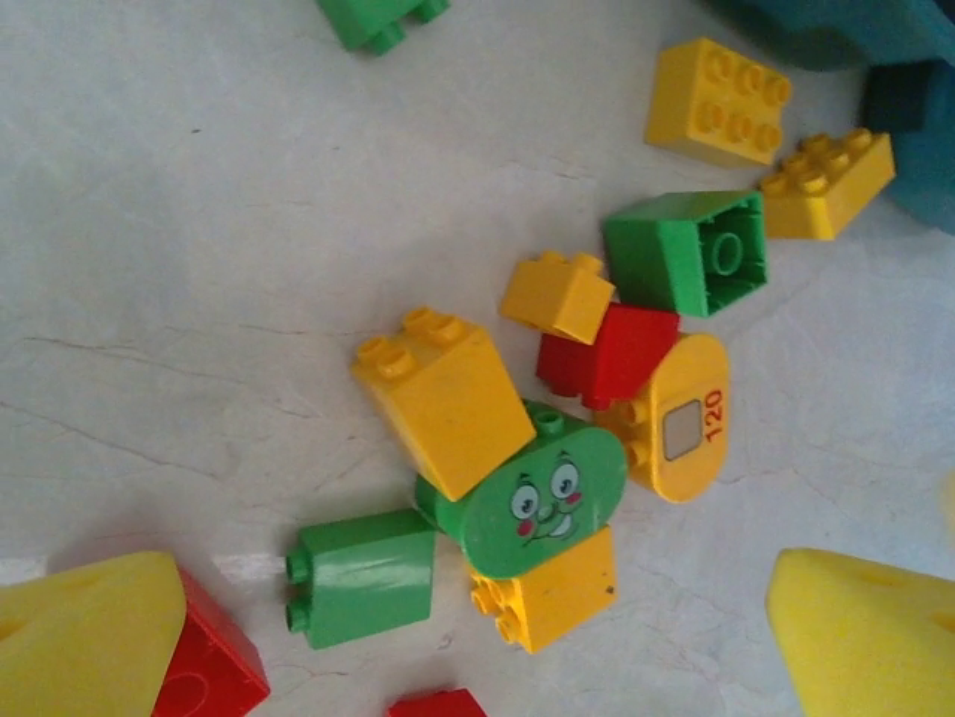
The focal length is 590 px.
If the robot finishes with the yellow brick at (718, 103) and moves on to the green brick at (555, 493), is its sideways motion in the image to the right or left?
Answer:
Left
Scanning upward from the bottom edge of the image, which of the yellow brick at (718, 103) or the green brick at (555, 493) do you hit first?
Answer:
The green brick
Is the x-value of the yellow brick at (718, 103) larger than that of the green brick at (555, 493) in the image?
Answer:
Yes
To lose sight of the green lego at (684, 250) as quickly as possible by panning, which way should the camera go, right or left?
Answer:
Left
